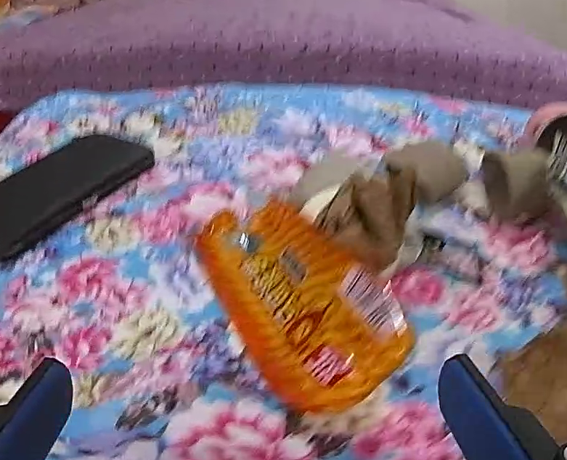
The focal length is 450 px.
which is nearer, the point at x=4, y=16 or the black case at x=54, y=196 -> black case at x=54, y=196
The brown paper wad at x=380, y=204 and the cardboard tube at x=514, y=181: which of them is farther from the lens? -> cardboard tube
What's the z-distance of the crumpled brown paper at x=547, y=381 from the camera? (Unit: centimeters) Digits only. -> 14.5
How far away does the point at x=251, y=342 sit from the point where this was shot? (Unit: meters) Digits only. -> 0.202
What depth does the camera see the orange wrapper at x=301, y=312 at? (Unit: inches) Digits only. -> 7.7
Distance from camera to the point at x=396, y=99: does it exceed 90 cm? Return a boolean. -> False
